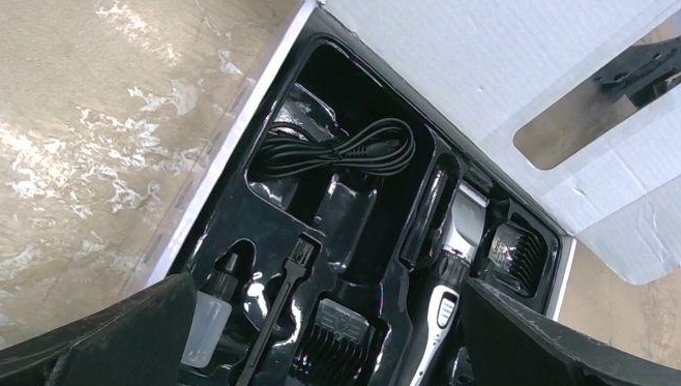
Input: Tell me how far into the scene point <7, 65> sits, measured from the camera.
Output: About 0.213 m from the camera.
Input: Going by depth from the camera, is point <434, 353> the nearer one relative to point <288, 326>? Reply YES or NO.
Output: NO
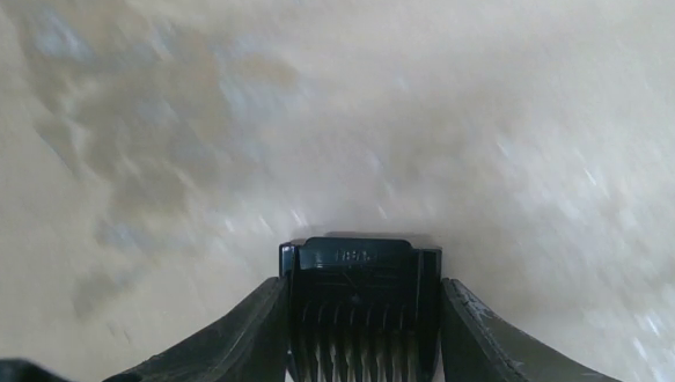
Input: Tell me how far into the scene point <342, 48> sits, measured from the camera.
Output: About 0.159 m from the camera.
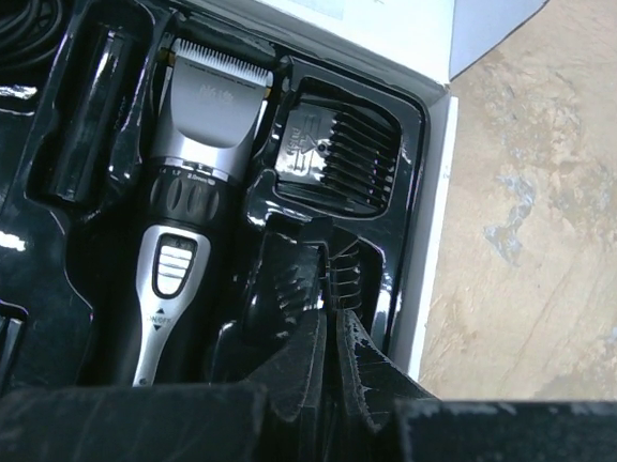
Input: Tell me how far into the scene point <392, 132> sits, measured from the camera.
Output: About 0.212 m from the camera.
